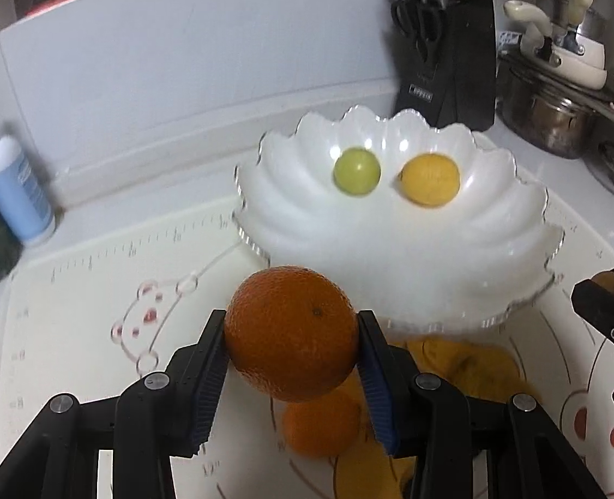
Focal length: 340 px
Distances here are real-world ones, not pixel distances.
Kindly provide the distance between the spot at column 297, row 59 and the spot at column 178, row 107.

Roughly 0.168 metres in a straight line.

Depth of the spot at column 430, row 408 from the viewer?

Maybe 0.067 metres.

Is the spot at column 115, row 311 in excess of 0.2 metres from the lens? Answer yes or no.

yes

